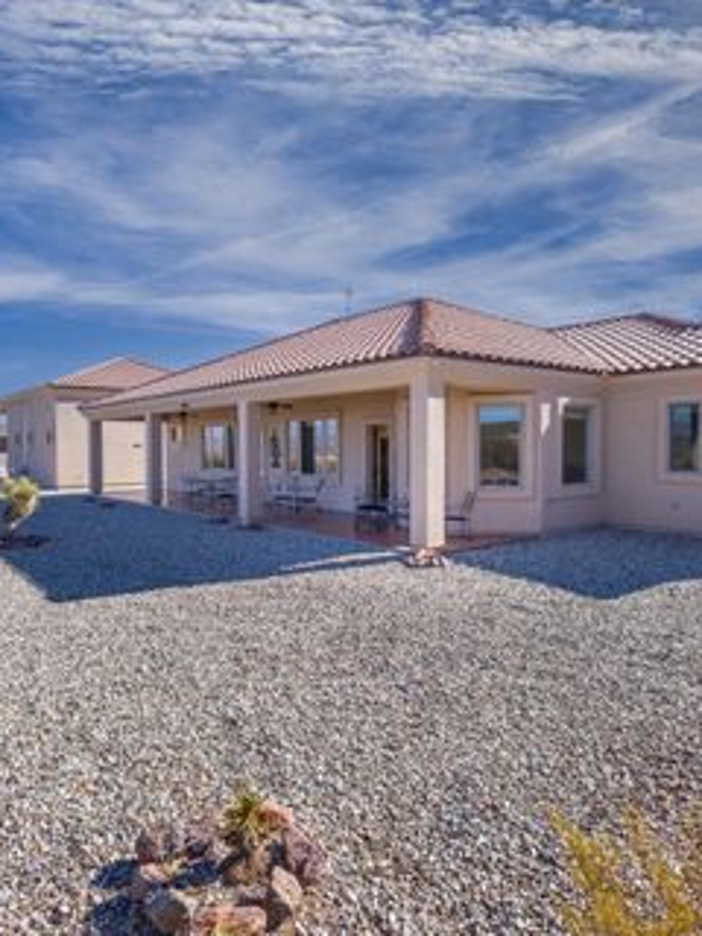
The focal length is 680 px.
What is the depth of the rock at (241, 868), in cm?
321.9
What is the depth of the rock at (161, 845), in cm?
341.5
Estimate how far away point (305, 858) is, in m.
3.258
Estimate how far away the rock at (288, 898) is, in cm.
295.5
